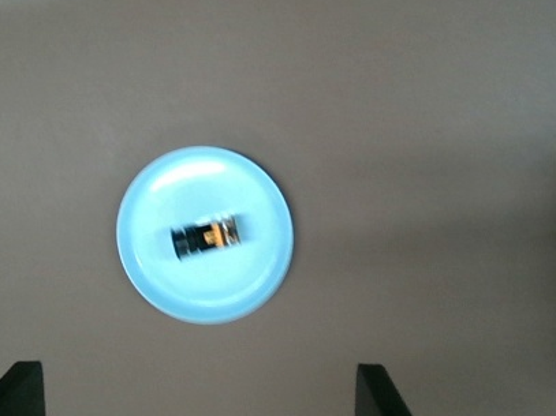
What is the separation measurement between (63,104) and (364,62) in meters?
0.324

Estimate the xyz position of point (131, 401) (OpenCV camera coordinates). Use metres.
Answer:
(-0.164, 0.218, 0.587)

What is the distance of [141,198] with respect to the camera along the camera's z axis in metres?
0.553

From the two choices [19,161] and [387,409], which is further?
[19,161]

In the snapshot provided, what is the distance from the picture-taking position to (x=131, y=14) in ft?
1.792

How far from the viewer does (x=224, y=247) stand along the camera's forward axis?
21.96 inches

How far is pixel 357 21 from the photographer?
21.49 inches

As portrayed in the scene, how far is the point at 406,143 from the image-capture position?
0.558 meters

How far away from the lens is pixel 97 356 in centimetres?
58.3

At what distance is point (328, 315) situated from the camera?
1.890 feet

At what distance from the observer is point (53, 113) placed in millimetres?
557

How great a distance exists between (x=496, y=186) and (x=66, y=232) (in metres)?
0.460

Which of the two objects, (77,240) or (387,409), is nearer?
(387,409)

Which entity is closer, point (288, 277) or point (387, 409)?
point (387, 409)

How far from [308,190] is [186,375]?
24.5 cm

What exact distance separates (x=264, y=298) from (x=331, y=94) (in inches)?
8.80

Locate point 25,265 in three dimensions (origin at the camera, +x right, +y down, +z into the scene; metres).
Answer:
(-0.283, 0.065, 0.573)

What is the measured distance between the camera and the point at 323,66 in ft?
1.806

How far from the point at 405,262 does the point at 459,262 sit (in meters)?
0.056

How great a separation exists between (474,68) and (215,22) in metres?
0.270

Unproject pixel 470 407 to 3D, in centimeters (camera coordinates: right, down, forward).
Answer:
(20.3, 21.2, 58.5)
